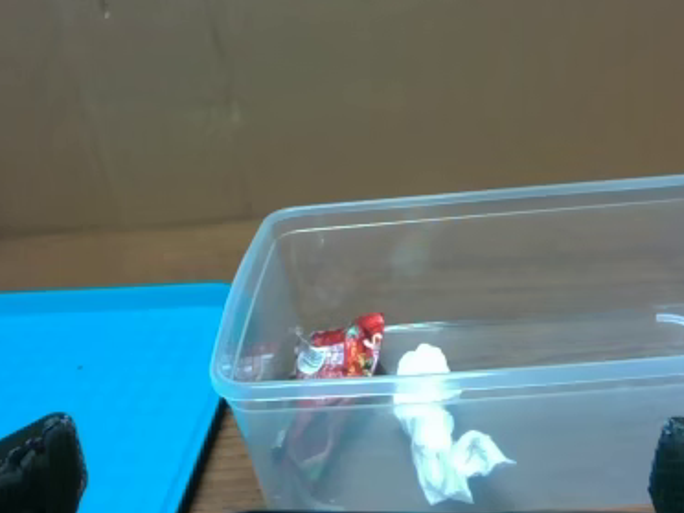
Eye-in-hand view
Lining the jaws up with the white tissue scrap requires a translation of 0.039 m to the right and 0.145 m down.
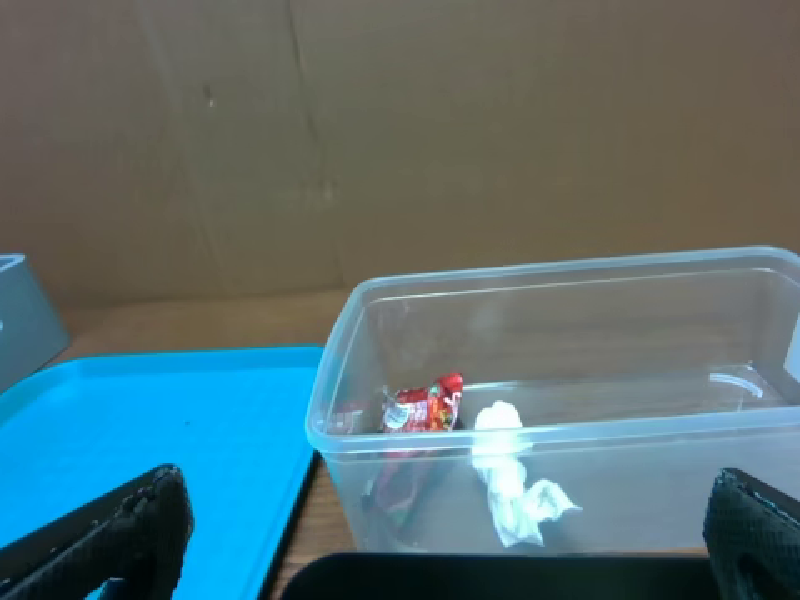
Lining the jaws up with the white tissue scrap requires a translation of 0.039 m to the right and 0.144 m down.
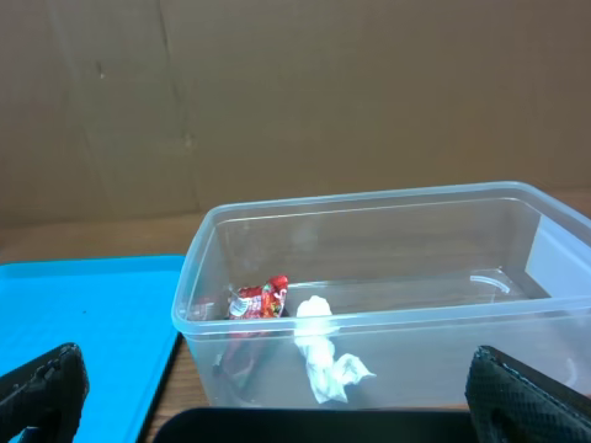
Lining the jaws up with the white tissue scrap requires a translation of 0.039 m to the right and 0.144 m down.
